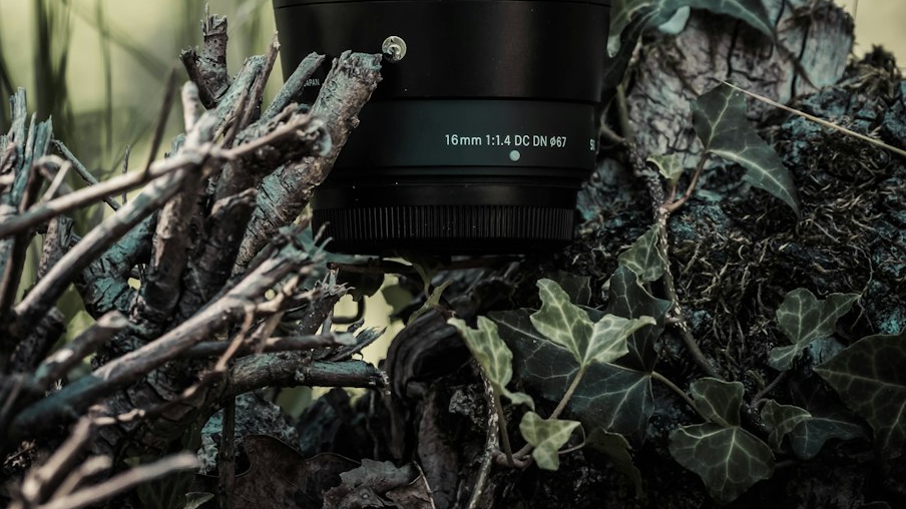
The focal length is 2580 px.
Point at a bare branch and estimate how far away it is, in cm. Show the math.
Position in the image: (313, 168)
Endpoints: (243, 265), (373, 52)
Span in pixels = sqrt((373 - 243)**2 + (265 - 52)**2) = 250 px
True span ~ 5.0 cm
Distance = focal length * true span / span in pixels = 2580 * 5.0 / 250 = 51.6 cm
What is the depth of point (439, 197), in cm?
53.8
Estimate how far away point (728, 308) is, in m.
0.55
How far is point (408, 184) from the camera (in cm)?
53.8
